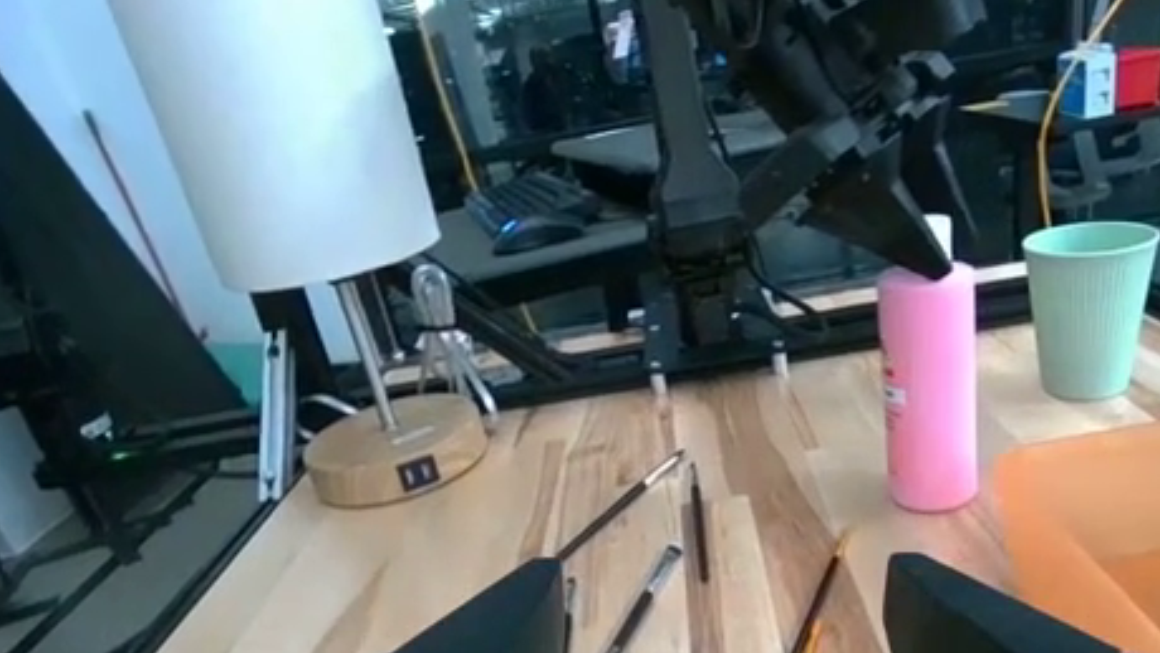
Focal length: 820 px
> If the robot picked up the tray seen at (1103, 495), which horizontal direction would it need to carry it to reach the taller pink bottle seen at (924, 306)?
left
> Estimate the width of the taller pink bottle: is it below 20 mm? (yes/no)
no
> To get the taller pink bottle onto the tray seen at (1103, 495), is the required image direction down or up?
down
